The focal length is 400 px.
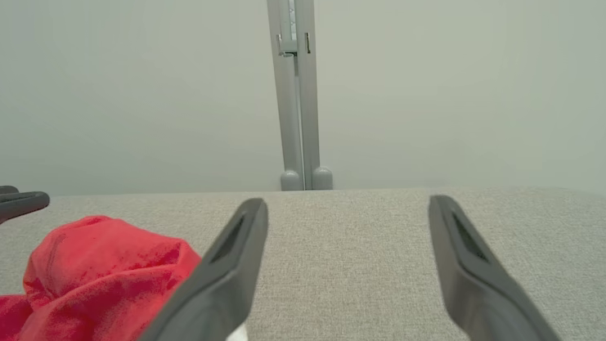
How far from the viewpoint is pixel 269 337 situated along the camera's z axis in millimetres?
276

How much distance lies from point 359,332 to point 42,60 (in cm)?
70.3

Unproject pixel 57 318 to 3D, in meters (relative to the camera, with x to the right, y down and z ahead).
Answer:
(-0.114, 0.069, 0.193)

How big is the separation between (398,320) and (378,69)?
489mm

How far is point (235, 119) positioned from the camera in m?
0.73

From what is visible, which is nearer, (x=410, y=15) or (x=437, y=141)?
(x=410, y=15)

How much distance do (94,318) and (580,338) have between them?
11.65 inches

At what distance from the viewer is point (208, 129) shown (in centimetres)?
73.8

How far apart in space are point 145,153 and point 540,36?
718 mm

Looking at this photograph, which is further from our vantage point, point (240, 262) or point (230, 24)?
point (230, 24)

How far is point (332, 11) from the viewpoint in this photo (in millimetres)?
645

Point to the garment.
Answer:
(54, 310)

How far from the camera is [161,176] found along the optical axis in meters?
0.78

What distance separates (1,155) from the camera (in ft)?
2.56

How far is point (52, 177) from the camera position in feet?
2.61

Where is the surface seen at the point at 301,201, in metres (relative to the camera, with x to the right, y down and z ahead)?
(-0.001, 0.034, 0.445)

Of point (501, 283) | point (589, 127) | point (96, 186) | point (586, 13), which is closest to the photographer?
point (501, 283)

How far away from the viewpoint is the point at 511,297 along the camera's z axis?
2.90 inches
